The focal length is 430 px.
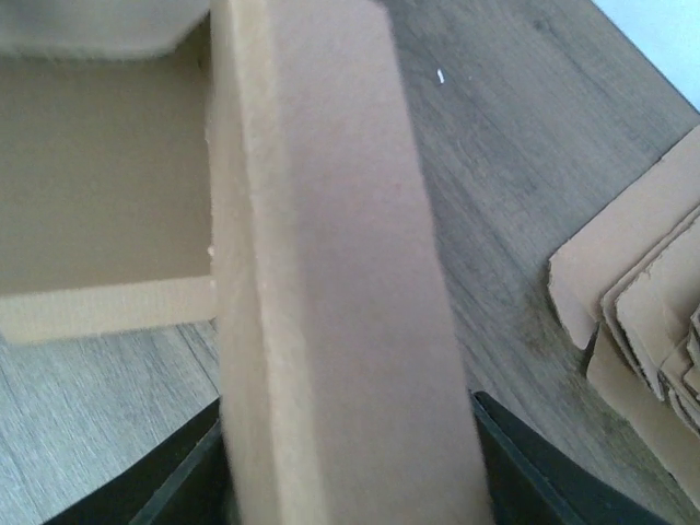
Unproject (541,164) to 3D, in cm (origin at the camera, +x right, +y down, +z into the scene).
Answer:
(16.5, -8.3, 36.0)

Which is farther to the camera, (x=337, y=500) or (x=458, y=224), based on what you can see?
(x=458, y=224)

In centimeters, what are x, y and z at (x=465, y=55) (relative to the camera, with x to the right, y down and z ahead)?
(10.6, -18.8, 38.4)

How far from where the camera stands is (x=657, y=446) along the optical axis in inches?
10.82

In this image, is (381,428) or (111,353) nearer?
(381,428)

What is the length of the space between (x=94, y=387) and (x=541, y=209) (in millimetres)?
335

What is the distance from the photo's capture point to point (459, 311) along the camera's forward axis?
0.297m

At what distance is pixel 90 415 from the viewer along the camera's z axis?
22.6 centimetres

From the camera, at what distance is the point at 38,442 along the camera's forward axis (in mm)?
217

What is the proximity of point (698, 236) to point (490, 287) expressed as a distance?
0.659 feet

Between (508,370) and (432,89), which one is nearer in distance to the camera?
(508,370)

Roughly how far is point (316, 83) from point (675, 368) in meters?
0.358

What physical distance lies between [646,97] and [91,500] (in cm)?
53.4

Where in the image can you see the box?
(327, 275)

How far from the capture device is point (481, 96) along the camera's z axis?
371 millimetres

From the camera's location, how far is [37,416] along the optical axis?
0.725 ft

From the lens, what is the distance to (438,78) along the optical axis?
36.6 cm

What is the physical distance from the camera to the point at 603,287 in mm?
326
